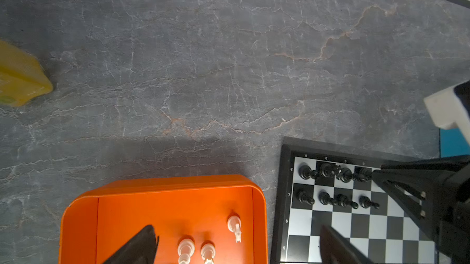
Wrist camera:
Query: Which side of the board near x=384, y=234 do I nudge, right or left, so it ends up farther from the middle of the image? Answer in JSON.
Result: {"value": "left"}
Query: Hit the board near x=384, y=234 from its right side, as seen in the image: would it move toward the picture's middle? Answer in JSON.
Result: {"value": "yes"}
